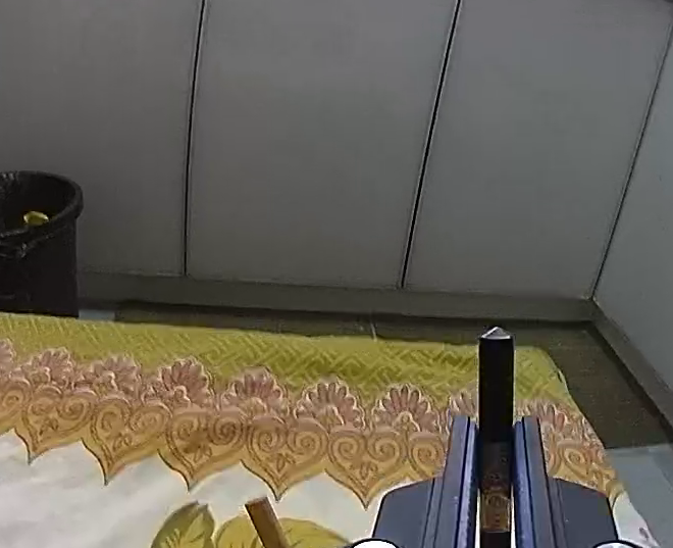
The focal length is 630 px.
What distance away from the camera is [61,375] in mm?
473

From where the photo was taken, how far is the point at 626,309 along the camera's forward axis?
1102 mm

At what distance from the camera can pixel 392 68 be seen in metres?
0.981

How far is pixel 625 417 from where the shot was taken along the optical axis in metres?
1.016

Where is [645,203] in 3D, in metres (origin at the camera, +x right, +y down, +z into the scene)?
(0.561, -0.133, 1.048)

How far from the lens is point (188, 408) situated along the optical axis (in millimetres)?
469

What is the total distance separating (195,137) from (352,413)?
66.0cm

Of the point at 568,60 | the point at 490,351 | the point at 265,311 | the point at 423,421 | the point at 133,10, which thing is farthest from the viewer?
the point at 265,311

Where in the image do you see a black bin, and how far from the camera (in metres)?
[3,239], 0.733 metres

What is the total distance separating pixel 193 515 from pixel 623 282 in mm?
984

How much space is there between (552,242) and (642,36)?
17.06 inches

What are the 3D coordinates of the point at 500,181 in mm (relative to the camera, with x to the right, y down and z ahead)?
(289, -168, 1091)

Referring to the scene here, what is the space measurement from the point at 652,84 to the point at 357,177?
56.5 cm

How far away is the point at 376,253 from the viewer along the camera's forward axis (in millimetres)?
1141

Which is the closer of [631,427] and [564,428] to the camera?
[564,428]

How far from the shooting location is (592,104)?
1027 mm

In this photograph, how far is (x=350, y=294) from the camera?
3.868 ft

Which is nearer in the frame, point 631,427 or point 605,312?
point 631,427
